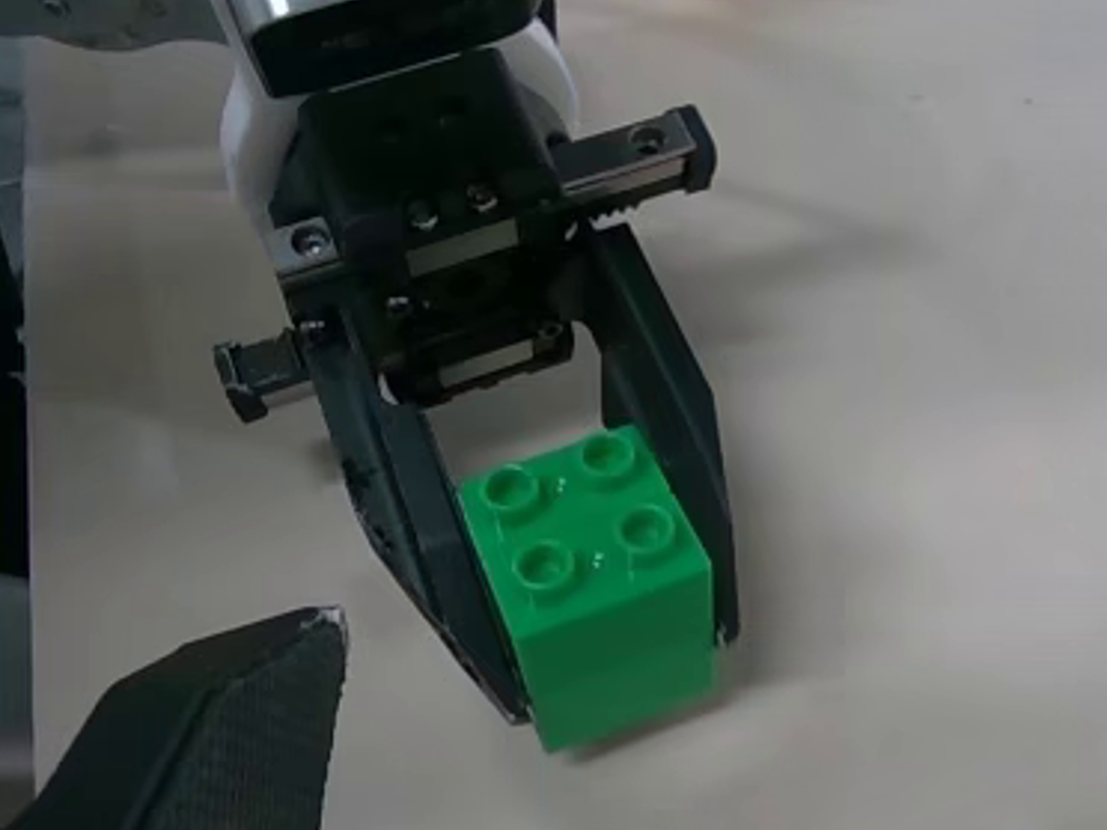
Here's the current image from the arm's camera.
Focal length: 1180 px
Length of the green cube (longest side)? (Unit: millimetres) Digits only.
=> 46
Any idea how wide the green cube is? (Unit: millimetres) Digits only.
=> 30
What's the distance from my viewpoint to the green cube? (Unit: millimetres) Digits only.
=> 169
